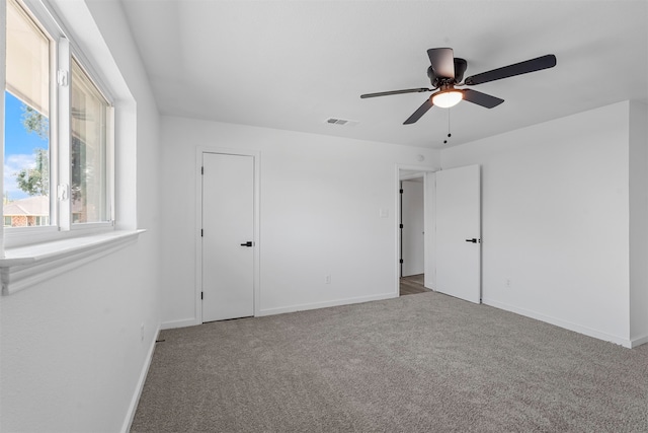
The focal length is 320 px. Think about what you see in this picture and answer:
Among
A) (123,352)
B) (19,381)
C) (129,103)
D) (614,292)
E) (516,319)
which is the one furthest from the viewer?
(516,319)

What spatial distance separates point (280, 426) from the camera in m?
1.98

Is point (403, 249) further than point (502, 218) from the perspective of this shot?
Yes

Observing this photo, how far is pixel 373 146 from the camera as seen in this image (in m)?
4.91

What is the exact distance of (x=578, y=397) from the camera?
2.30 m

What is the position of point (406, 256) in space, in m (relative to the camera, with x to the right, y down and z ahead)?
(1.80, 0.86, 6.94)

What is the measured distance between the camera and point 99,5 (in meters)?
1.39

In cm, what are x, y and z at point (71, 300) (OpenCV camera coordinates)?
(-86, 29, 109)

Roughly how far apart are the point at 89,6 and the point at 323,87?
1903 mm

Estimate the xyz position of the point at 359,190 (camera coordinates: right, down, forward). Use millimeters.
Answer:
(542, -397, 4812)

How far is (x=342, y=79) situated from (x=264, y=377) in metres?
2.54

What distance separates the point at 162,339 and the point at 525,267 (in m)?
4.41

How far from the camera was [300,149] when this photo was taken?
4398 mm

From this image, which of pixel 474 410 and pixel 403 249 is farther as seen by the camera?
pixel 403 249

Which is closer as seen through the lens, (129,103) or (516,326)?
(129,103)

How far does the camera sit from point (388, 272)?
502 cm

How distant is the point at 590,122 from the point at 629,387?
2.63 meters

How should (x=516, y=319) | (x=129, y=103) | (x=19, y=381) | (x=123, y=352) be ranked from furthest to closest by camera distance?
1. (x=516, y=319)
2. (x=129, y=103)
3. (x=123, y=352)
4. (x=19, y=381)

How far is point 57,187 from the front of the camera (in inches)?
51.1

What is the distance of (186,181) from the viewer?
3771 millimetres

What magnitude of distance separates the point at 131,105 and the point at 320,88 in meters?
1.54

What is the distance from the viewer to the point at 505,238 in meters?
4.38

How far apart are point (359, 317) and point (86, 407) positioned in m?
3.19
